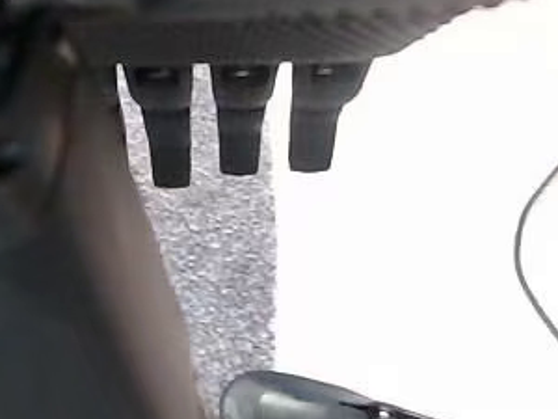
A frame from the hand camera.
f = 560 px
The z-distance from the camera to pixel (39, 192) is 4.9 centimetres.
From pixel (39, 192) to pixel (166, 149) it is 10.0 centimetres.
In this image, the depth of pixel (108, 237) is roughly 5.9 centimetres.
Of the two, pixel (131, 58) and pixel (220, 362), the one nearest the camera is pixel (131, 58).
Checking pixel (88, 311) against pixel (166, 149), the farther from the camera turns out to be pixel (166, 149).
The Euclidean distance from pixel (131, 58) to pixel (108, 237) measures 2.2 centimetres.
